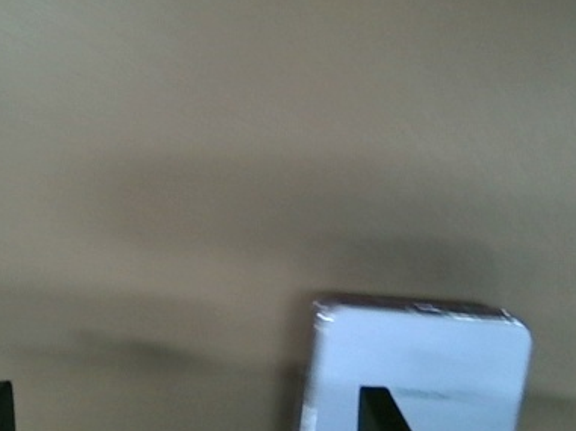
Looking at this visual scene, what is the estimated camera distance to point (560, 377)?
23.8 cm

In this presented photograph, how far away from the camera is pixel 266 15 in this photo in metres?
0.194

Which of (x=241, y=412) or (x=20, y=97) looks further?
(x=241, y=412)

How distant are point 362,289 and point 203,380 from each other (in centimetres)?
6.7

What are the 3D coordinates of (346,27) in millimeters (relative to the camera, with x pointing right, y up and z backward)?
(20, 64, -200)

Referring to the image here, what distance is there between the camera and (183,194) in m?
0.200

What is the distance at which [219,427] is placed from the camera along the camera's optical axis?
219mm

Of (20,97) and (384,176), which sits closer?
(20,97)

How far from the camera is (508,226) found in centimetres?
22.3

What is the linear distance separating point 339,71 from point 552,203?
0.093 meters

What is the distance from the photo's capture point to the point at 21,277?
0.644 ft

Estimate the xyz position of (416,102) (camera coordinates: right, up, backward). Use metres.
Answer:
(0.045, 0.040, -0.208)

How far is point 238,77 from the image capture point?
19.6cm

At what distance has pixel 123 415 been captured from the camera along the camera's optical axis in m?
0.211

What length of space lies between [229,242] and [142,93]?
0.060 metres

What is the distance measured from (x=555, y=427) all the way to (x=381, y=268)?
0.097 meters

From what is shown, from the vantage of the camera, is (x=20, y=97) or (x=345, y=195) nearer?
(x=20, y=97)

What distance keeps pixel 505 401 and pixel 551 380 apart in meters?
0.031

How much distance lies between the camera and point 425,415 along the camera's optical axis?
21.3cm

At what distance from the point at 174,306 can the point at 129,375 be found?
0.101ft

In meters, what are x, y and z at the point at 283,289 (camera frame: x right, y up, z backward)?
(-0.002, -0.026, -0.213)
